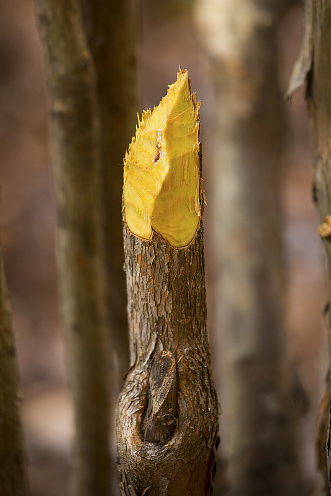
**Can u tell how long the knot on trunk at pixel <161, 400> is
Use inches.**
2.1

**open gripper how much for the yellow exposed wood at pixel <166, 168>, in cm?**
4.2

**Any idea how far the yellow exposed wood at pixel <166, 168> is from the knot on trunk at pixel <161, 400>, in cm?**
13.3

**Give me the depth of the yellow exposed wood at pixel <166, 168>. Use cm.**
42.0

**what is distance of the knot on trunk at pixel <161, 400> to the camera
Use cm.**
43.5

